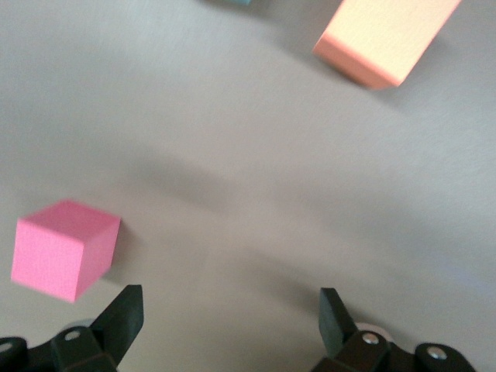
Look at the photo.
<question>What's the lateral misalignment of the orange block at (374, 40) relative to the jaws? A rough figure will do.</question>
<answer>9 centimeters right</answer>
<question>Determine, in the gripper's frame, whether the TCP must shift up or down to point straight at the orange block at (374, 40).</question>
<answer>up</answer>
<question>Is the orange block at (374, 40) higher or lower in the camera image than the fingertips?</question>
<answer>higher</answer>
